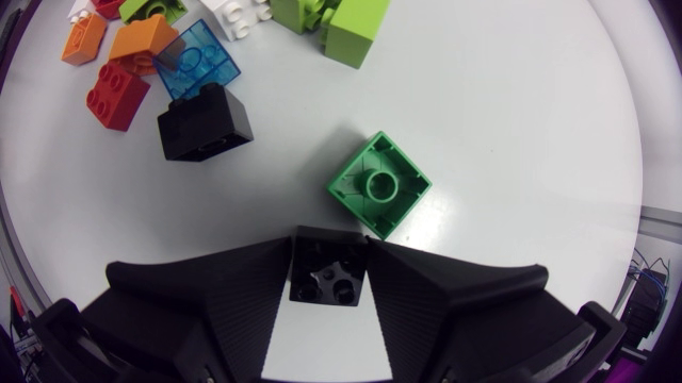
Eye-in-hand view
Query: Taking depth into account, what's the distance between the green brick at (x=379, y=183) and the black brick at (x=327, y=278)?
Result: 55 mm
Query: The green brick at (x=379, y=183) — depth?
Result: 101 mm
Query: So how far away from us is the black brick at (x=327, y=278) in this picture?
Result: 115 mm
Query: Any idea how far the surface at (x=243, y=39) is from the surface at (x=435, y=43)?
Result: 107 mm
Query: Give the 3D distance separating the surface at (x=429, y=33) and the surface at (x=254, y=223).
Result: 143 mm
